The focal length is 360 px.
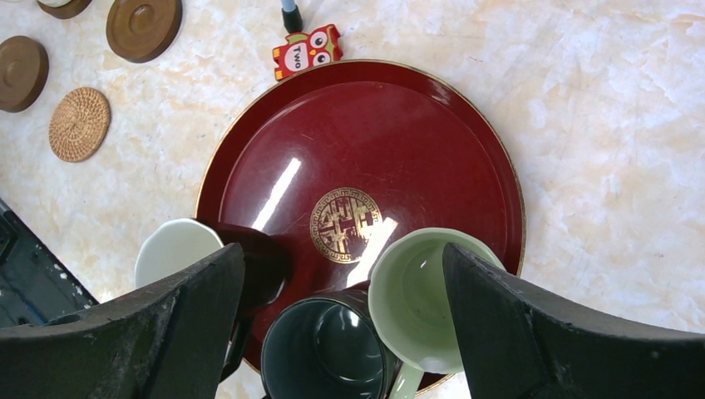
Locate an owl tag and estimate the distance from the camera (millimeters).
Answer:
(308, 50), 357 millimeters

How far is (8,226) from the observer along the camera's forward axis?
47.2 cm

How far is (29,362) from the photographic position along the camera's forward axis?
0.05 meters

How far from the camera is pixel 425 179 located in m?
0.32

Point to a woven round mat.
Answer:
[79,123]

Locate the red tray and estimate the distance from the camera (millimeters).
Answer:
(374, 142), 339 millimeters

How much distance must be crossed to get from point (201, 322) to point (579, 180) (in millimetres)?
297

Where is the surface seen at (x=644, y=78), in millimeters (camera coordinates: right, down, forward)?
(233, -99, 284)

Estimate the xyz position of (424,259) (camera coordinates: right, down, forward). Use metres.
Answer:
(0.061, 0.049, 0.306)

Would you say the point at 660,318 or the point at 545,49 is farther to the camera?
the point at 545,49

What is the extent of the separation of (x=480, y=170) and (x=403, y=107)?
92mm

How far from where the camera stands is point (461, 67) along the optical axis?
0.33m

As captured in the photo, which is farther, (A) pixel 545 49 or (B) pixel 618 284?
(A) pixel 545 49

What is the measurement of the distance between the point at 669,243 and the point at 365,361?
0.25m

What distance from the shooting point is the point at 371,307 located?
0.754 feet

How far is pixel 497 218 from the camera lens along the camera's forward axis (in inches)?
11.78

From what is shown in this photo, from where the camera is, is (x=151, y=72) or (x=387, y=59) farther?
(x=151, y=72)

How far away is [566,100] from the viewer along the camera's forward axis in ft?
0.98

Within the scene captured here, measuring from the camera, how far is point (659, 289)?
0.864 feet

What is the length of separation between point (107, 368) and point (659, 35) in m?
0.40
